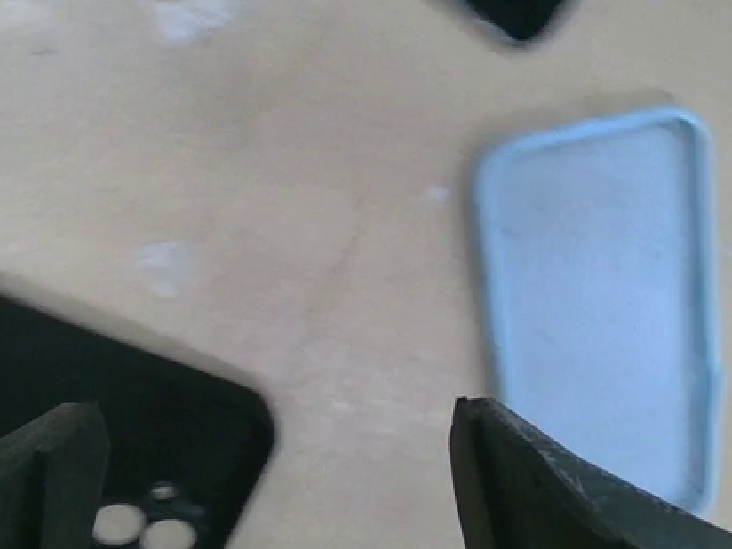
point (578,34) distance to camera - 23 cm
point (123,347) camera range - 22 cm
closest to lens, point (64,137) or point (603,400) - point (64,137)
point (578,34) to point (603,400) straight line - 12 cm
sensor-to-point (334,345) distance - 24 cm
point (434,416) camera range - 25 cm
